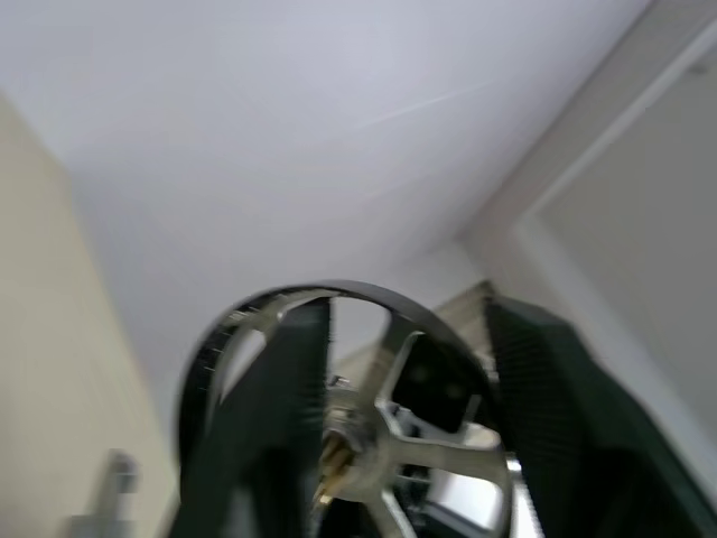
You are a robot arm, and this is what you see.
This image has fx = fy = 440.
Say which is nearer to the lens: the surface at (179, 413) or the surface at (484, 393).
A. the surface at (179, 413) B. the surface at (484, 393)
B
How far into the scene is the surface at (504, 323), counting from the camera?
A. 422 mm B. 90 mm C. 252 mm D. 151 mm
B
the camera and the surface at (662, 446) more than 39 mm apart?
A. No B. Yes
B
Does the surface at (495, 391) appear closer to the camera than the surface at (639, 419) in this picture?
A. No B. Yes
A
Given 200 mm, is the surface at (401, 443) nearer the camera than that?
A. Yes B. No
A
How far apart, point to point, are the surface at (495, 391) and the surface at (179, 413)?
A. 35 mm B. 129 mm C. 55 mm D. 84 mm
D
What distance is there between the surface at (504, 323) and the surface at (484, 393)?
15 mm.
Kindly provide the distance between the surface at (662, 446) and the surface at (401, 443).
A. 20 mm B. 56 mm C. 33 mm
B
